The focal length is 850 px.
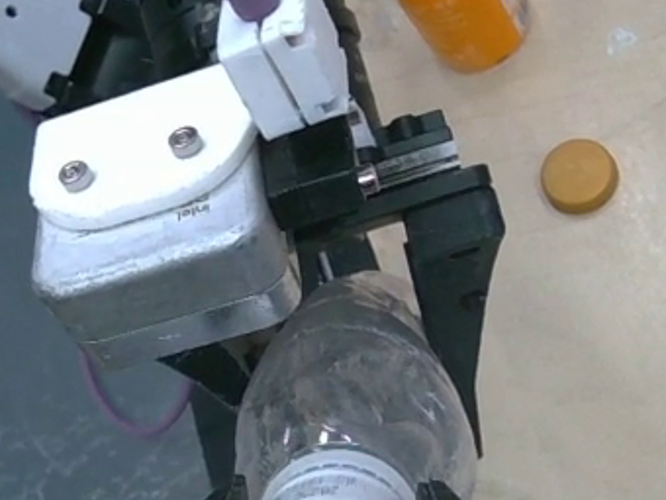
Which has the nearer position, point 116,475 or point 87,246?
point 87,246

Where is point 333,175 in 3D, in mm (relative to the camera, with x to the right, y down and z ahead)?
(0, -12, 141)

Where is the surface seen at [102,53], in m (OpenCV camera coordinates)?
(-0.122, -0.103, 0.457)

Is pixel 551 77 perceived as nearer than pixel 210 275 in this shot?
No

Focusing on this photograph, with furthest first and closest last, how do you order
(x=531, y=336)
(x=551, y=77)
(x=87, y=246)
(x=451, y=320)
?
(x=551, y=77) > (x=531, y=336) > (x=451, y=320) > (x=87, y=246)

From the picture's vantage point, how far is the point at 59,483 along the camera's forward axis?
56.9cm

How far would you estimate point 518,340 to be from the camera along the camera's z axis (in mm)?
458

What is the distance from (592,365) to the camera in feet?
1.428

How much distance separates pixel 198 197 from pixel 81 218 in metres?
0.020

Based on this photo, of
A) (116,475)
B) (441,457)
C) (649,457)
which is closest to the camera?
(441,457)

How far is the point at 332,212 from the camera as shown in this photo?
0.146 metres

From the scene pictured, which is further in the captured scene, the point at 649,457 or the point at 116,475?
the point at 116,475

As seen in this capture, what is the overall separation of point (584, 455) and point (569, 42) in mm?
236

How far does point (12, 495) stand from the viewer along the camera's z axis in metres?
0.586

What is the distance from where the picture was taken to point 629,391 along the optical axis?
42.3cm

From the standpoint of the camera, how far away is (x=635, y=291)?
0.436 m

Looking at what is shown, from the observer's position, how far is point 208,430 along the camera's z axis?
1.720 feet

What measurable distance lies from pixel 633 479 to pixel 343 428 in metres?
0.304

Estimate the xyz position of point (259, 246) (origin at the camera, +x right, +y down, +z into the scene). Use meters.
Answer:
(-0.012, 0.000, 0.141)

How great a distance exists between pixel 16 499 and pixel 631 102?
0.473 m

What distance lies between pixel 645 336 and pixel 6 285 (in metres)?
0.462

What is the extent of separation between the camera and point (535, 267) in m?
0.466

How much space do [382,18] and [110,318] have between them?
0.454 meters
